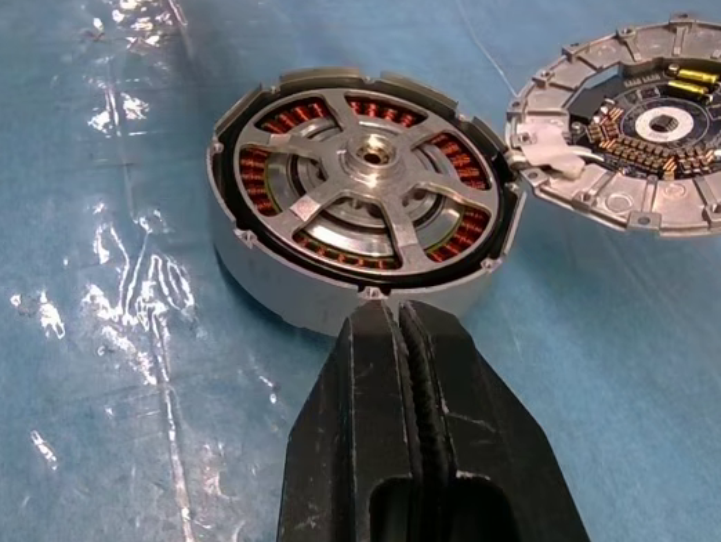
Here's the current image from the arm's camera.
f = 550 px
the spot at pixel <177, 125> range from camera - 0.20 meters.
the spot at pixel <365, 36> depth estimate - 0.26 meters.
depth reading for the spot at pixel <36, 82> - 0.20 meters.
viewer distance to the spot at pixel <287, 490> - 0.06 meters.
true distance the spot at pixel <177, 125> to the spot at pixel <311, 473> - 0.17 meters.
farther of the spot at pixel <531, 427> and the spot at pixel <138, 398> - The spot at pixel <138, 398>.
the spot at pixel <311, 473> distance to camera - 0.06 meters.
